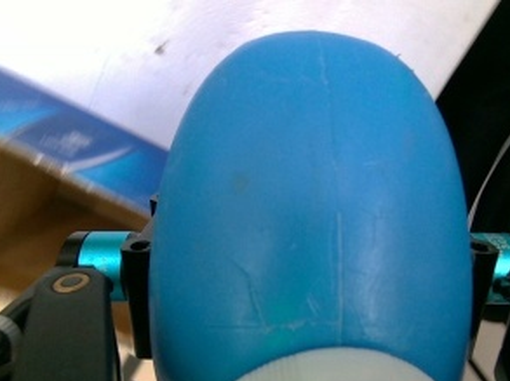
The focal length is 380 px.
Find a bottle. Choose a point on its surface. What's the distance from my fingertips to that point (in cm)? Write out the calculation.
Where the fingertips would meet: pixel (291, 215), depth ≈ 11.2 cm
Bottle: pixel (307, 200), depth ≈ 6.4 cm
Ahead = object depth - fingertip depth = 6.4 - 11.2 = -4.8 cm
Right of the fingertips ≈ -0.1 cm
Down from the fingertips ≈ -0.3 cm
Straight-line distance = sqrt(ahead^2 + right^2 + down^2) = sqrt((-4.8)^2 + (-0.1)^2 + (-0.3)^2) = 4.8 cm
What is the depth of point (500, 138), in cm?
42.9
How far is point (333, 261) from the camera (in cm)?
6.1
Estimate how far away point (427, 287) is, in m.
0.064
